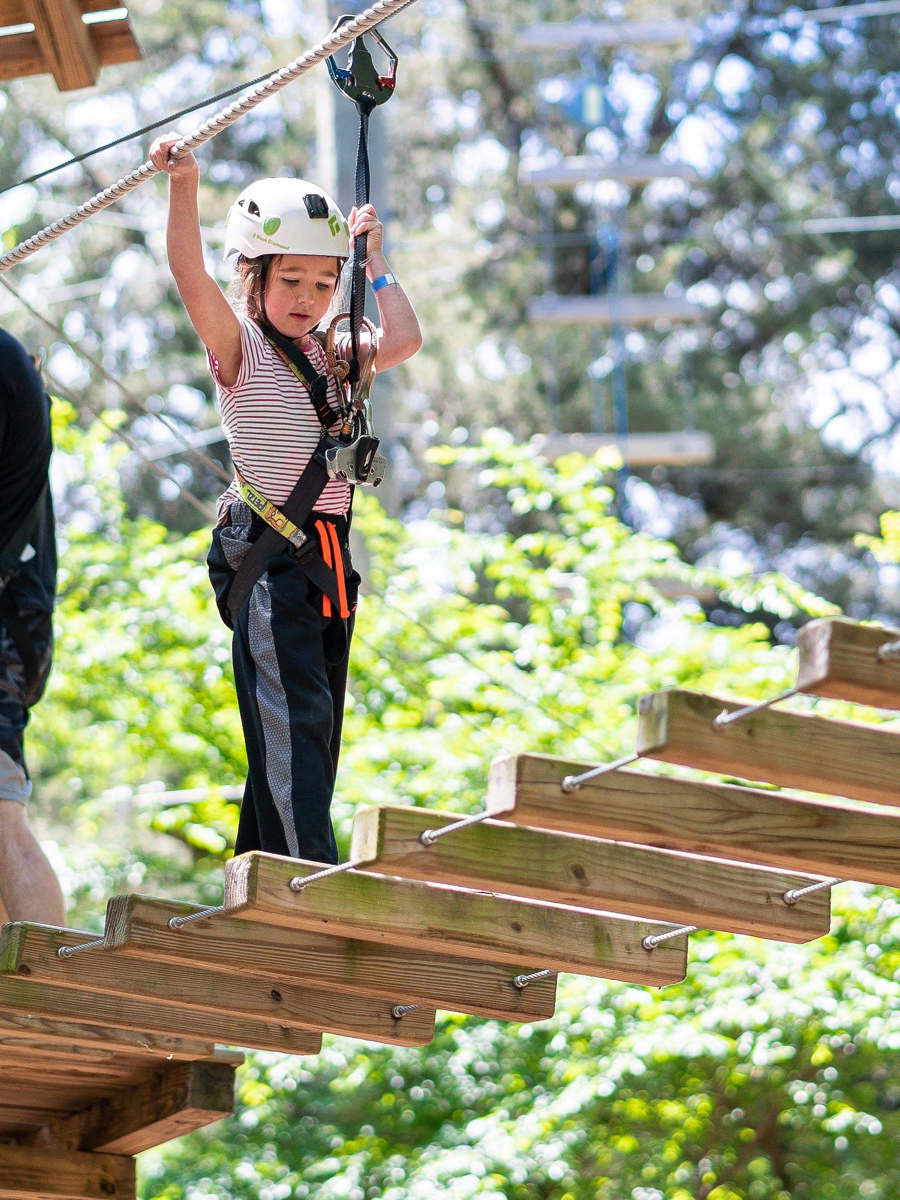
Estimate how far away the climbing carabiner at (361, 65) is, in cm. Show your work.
Edges: (354, 40), (392, 95)
Real span ~ 12.2 cm
Apparent span = sqrt((392 - 354)**2 + (95 - 40)**2) = 67 px
Focal length ~ 4450 px
Distance = focal length * real span / apparent span = 4450 * 12.2 / 67 = 810.3 cm
